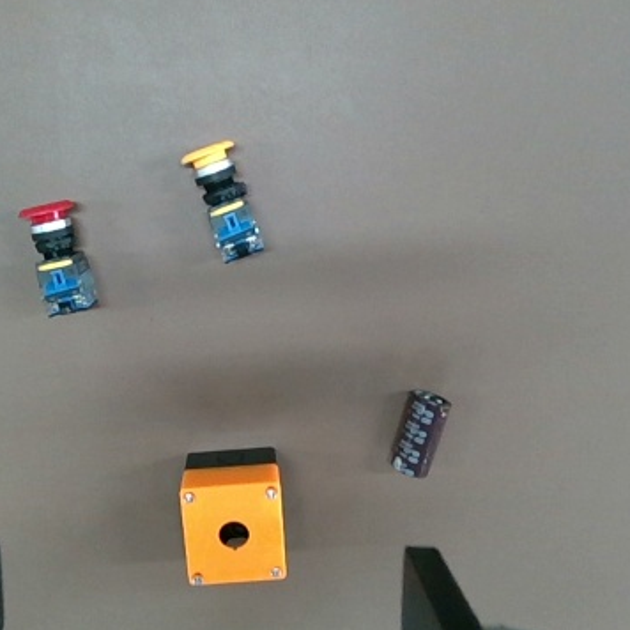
Operator: Looking at the picture, what's the actual width of the orange box at x=232, y=487?
Robot: Looks like 7.1 cm.
Operator: Give me the range from the camera to the orange box at x=232, y=487.
Robot: Approximately 48.8 cm.
